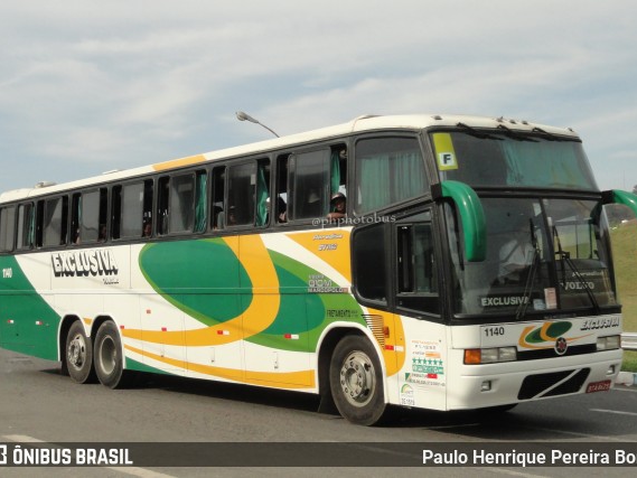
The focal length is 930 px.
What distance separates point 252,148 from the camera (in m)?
12.8

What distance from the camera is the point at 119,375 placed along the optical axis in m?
15.7

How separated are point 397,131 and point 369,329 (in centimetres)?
222

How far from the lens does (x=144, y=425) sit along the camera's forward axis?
36.3 feet

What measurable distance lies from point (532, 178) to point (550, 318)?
154cm

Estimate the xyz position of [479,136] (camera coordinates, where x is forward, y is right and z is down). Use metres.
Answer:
(10.03, 1.74, -1.11)

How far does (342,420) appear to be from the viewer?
1120 cm

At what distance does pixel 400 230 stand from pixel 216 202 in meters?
4.05

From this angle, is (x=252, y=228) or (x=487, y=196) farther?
(x=252, y=228)

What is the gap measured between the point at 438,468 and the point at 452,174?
307 cm

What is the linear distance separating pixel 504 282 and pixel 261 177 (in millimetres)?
4249

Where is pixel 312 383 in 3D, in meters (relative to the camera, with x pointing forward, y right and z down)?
(11.32, -0.07, 1.75)

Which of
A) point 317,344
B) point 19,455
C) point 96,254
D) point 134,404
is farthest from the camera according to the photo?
point 96,254

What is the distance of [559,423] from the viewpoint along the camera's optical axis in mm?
10843

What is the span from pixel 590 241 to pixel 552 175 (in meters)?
0.84

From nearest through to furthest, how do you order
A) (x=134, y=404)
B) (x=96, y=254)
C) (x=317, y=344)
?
(x=317, y=344) → (x=134, y=404) → (x=96, y=254)

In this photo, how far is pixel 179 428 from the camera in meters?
10.8

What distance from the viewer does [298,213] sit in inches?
460

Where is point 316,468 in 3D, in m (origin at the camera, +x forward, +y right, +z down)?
(8.16, -0.02, 2.01)

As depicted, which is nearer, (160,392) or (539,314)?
(539,314)

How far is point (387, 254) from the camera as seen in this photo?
1019 centimetres

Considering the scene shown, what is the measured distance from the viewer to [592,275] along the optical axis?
10.2m

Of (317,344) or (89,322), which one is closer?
(317,344)
